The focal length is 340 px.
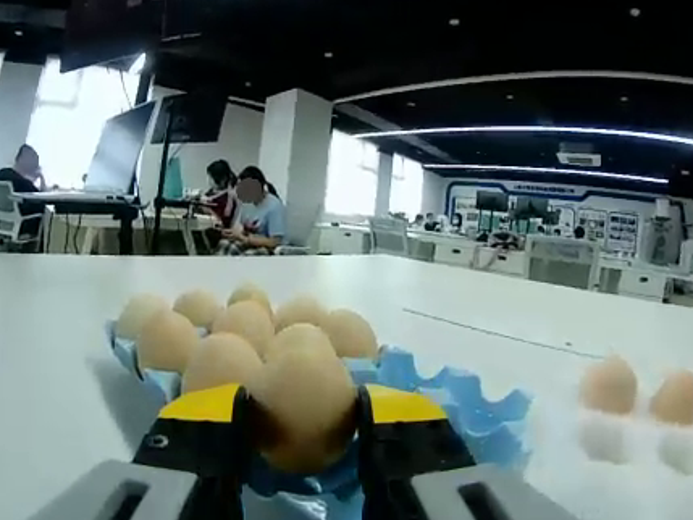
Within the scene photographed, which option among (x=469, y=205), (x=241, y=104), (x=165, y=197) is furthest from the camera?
(x=469, y=205)

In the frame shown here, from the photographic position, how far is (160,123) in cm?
182.3

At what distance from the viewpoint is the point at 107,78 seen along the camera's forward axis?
3262 millimetres

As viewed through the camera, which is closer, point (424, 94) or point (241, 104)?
point (424, 94)

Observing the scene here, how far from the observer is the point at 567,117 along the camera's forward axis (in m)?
3.835

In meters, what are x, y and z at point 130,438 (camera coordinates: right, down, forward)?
(-0.106, 0.096, 0.131)

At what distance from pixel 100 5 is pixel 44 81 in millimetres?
4118

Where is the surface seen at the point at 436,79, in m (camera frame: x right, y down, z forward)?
(1.184, -2.181, 3.691)

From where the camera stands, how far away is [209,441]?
0.068m

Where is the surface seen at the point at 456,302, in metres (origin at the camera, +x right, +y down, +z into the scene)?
(0.186, 0.074, 0.552)

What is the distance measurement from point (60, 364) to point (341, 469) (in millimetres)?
210

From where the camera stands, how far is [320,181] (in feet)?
15.653

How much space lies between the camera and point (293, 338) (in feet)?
0.540

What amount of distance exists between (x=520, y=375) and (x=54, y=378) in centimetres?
37.0

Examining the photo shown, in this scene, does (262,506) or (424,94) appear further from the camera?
(424,94)

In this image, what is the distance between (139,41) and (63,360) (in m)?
0.831

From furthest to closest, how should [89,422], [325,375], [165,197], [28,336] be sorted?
[165,197], [28,336], [89,422], [325,375]

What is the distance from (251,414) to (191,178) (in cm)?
508.5

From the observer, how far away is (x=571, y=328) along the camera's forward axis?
0.417 m

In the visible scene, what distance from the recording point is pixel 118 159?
2.202ft

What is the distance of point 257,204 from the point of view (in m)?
2.333

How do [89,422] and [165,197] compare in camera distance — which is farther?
[165,197]

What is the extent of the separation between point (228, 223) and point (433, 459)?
2.647 m
